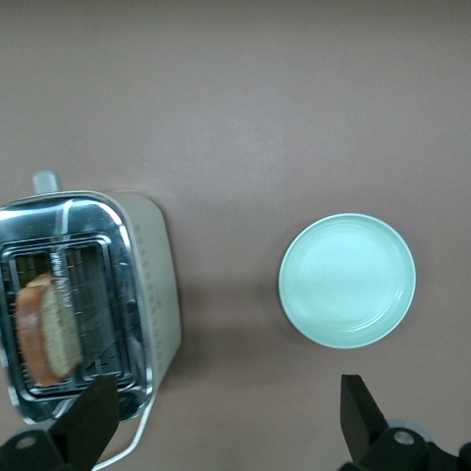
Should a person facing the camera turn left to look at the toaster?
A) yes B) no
B) no

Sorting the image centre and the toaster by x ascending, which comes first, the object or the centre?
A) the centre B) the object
B) the object

